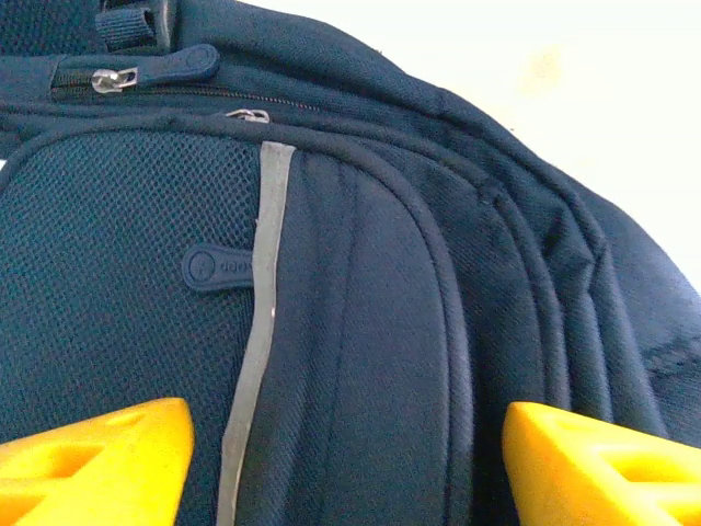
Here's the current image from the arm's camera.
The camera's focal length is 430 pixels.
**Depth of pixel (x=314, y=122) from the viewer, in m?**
0.131 m

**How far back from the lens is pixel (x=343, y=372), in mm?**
101 mm

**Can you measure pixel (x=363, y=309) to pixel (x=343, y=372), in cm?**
1.5 cm

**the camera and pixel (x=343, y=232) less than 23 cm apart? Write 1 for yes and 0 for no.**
1

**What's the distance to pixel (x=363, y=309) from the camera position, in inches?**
4.1 in

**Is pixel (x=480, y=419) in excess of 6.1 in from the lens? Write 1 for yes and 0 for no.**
0

